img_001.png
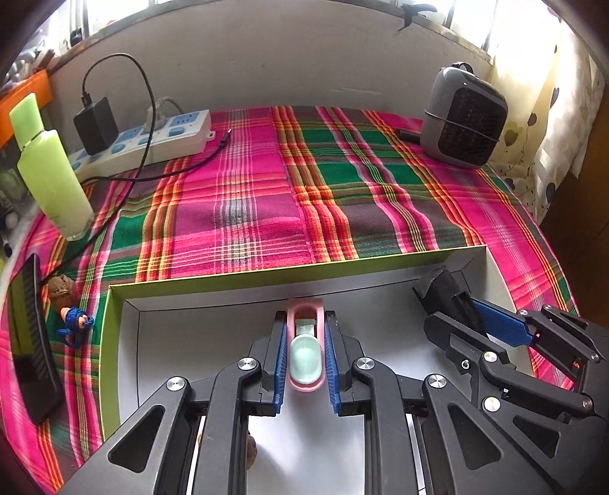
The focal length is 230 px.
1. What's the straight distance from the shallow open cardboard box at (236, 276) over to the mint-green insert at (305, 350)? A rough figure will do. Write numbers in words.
forty-seven millimetres
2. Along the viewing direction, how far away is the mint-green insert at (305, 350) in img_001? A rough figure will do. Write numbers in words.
one hundred one millimetres
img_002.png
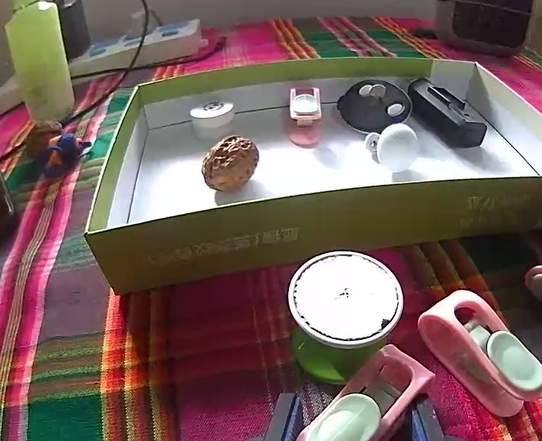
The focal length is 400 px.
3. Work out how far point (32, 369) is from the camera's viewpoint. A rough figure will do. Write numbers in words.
one hundred forty millimetres
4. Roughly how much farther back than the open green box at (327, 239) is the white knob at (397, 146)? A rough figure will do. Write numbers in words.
thirty-eight millimetres
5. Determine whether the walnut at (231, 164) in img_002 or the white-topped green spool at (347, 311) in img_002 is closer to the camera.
the white-topped green spool
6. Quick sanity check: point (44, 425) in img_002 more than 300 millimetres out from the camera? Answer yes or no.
no
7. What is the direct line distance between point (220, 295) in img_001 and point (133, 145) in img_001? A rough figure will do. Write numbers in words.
two hundred twenty-five millimetres
